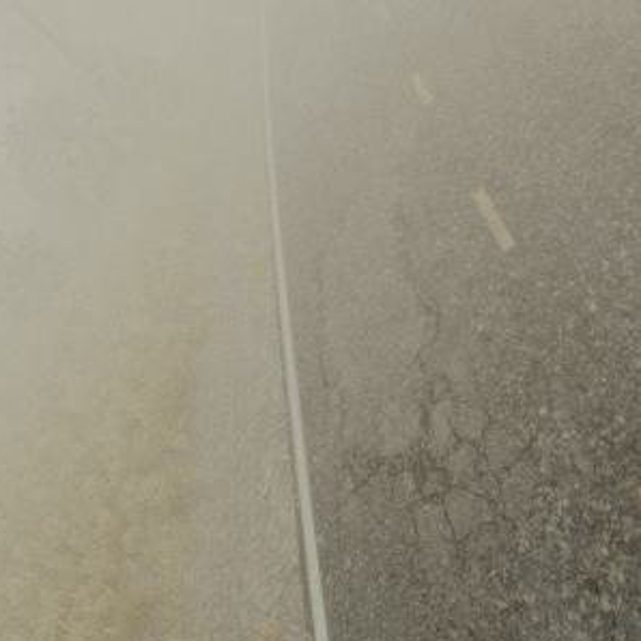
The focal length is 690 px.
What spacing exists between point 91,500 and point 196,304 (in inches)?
180

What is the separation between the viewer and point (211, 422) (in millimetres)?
11534

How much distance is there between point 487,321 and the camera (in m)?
8.65

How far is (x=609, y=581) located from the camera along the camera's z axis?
557 centimetres

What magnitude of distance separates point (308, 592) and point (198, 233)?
11496 mm

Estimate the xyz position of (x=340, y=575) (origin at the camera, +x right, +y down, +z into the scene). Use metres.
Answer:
(0.23, 2.91, 7.43)

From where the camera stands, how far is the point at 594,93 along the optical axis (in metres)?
10.5

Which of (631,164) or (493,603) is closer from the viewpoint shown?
(493,603)

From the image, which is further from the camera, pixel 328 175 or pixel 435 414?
pixel 328 175

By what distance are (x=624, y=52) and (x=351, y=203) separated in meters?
4.64

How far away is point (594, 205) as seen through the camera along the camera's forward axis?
8899 millimetres

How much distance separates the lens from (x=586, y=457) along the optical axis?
6.53 metres

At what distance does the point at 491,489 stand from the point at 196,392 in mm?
6898

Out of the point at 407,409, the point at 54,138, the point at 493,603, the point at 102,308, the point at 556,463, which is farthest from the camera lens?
the point at 54,138

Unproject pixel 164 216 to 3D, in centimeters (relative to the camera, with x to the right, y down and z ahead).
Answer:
(-441, -274, 2008)

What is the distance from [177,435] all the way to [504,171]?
666 cm

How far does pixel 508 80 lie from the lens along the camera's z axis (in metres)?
12.2

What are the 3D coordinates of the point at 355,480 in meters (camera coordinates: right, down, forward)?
(0.43, 2.00, 8.26)

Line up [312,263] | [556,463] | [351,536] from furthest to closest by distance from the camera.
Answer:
[312,263], [351,536], [556,463]

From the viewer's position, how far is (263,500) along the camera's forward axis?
938 centimetres

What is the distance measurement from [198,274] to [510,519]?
10.2 meters

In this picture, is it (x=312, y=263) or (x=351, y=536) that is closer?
(x=351, y=536)
